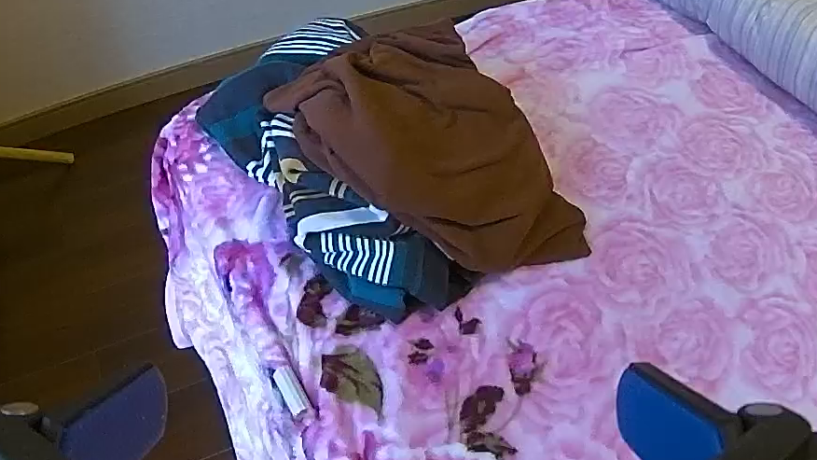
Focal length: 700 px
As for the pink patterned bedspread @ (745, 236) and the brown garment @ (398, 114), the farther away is the pink patterned bedspread.
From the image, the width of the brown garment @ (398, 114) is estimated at 0.28 metres.
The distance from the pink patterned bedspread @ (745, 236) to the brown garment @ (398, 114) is 0.43 metres.
